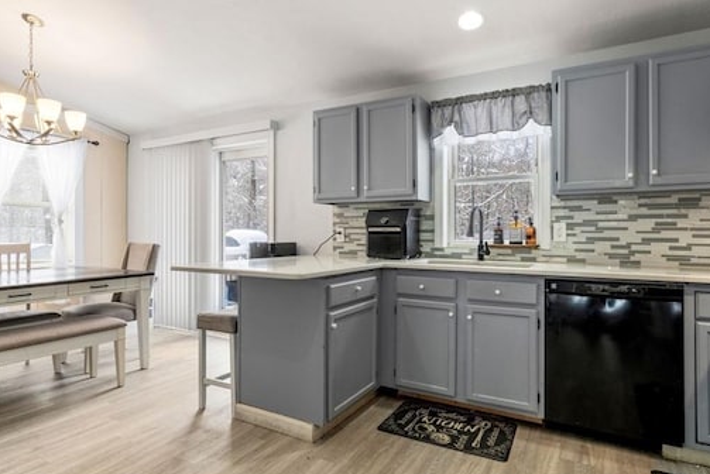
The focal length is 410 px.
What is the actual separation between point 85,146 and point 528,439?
5.22m

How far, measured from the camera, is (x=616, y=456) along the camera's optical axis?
209 cm

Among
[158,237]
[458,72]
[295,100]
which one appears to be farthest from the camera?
[158,237]

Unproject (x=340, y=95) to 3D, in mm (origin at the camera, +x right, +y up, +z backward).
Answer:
(-124, 1260, -3632)

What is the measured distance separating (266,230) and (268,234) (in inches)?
9.3

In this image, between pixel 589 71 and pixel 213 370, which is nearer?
pixel 589 71

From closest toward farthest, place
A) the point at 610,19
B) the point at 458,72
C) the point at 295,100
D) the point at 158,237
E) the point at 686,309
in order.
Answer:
1. the point at 686,309
2. the point at 610,19
3. the point at 458,72
4. the point at 295,100
5. the point at 158,237

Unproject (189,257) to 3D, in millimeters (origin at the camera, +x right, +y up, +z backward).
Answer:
(-1857, -229, -4638)

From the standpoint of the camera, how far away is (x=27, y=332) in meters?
2.55

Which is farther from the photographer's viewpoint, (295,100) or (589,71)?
(295,100)

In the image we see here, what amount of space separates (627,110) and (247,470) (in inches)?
110

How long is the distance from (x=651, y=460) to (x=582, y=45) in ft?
8.00

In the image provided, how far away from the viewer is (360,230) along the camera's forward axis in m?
3.56

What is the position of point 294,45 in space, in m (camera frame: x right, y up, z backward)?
(-0.45, 1.43, -3.05)

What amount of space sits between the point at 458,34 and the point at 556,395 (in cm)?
230

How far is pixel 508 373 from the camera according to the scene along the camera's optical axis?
2404 mm

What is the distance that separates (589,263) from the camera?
106 inches

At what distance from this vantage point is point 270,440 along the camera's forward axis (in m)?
2.23

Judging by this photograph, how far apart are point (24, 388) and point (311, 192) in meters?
2.61

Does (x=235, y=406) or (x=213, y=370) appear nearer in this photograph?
(x=235, y=406)

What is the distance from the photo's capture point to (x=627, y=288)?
82.6 inches

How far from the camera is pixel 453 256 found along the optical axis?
316 centimetres

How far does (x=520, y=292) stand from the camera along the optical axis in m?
2.36
